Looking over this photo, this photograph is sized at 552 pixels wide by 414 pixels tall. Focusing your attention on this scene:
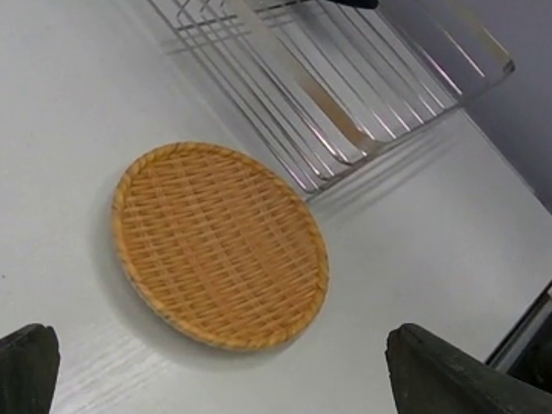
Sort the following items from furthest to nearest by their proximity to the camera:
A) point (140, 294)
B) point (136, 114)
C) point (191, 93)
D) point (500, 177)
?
point (500, 177), point (191, 93), point (136, 114), point (140, 294)

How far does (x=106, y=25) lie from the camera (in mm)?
545

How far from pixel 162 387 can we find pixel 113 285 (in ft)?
0.253

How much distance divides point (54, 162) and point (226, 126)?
0.553ft

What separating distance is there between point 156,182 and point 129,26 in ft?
0.610

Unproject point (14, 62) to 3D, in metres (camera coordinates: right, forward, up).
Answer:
(-0.204, 0.468, 0.112)

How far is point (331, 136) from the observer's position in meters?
0.618

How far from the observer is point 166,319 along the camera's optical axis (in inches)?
15.17

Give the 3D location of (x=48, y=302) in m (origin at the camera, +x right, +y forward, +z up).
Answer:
(-0.145, 0.372, -0.061)

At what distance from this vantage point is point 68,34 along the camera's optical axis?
1.686 ft

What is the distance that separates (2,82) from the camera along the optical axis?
45.2 cm

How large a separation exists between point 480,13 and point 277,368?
58.6 cm

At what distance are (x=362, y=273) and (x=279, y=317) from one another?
0.398 ft

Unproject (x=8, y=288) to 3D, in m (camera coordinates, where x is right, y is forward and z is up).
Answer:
(-0.167, 0.364, -0.051)

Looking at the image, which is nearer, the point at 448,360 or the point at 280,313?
the point at 448,360

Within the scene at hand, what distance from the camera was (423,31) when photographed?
855mm

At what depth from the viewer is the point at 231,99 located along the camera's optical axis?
0.573m

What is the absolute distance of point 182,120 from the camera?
0.526 m

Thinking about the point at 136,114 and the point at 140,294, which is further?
the point at 136,114

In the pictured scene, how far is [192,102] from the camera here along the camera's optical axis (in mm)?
545

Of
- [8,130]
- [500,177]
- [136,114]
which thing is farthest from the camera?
[500,177]

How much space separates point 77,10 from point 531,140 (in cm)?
58.9

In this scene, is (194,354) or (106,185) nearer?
(194,354)
